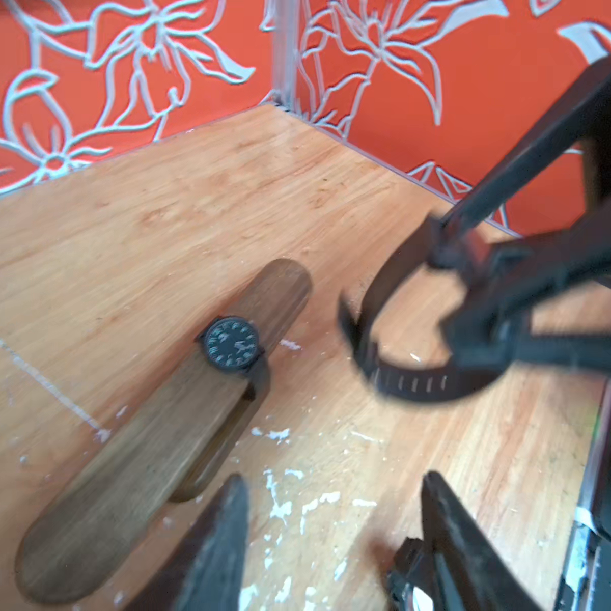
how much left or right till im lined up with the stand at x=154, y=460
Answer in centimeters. 12.0 centimetres to the left, roughly.
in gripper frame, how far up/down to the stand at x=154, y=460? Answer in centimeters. It's 10.9 centimetres down.
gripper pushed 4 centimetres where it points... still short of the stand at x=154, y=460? Yes
